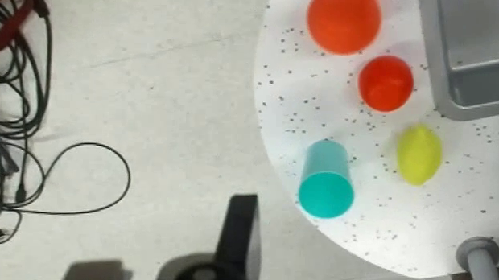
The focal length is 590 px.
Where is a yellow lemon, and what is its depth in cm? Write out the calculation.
Pixel: (420, 155)
Edge pixels: (419, 123), (419, 185)
Apparent size = 185 − 123 = 62 px
Actual size ≈ 5.5 cm
Depth = focal length × actual size / apparent size = 590 × 5.5 / 62 = 52.3 cm
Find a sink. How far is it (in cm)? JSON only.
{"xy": [498, 14], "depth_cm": 54.3}
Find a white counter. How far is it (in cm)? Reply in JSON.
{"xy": [482, 195], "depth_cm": 56.0}
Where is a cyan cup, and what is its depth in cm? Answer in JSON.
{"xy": [326, 179], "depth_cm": 48.8}
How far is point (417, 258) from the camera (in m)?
0.594
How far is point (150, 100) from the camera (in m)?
1.137
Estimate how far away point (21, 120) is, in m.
1.171
